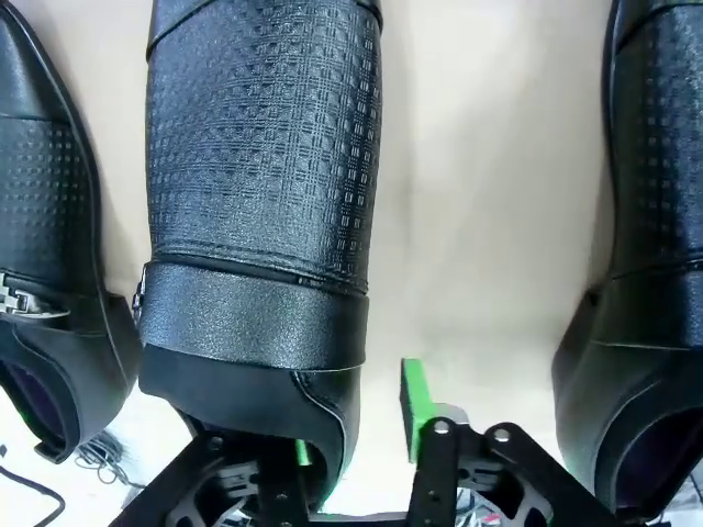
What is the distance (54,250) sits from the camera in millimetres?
156

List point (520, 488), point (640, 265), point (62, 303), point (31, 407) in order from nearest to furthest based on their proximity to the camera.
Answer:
point (520, 488), point (640, 265), point (62, 303), point (31, 407)

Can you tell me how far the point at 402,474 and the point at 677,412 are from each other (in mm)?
252

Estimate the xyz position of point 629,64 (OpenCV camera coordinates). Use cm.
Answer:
(9.2, -6.9, 9.6)

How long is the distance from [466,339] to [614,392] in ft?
0.295

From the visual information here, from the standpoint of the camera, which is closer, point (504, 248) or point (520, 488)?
point (520, 488)

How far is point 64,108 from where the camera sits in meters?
0.147

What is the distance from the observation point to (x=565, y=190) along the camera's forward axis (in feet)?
0.477

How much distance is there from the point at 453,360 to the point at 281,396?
13.5 cm

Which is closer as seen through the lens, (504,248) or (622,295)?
(622,295)

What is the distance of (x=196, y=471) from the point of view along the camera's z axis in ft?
0.282

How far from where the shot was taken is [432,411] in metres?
0.115

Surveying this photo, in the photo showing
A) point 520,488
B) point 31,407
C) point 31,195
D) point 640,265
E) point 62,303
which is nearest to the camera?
point 520,488

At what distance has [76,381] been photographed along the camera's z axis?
178 millimetres

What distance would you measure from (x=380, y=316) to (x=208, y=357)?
0.117 meters

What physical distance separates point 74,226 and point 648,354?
247 millimetres

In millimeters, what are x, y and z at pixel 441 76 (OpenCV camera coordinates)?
(32, -70, 129)

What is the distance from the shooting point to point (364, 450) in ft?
0.909

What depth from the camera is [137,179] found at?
0.173 metres

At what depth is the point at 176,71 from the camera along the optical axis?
0.324 feet

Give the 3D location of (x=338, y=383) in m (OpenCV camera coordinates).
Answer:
(-0.004, 0.030, 0.104)

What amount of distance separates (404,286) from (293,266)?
97 mm

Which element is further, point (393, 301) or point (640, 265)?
point (393, 301)
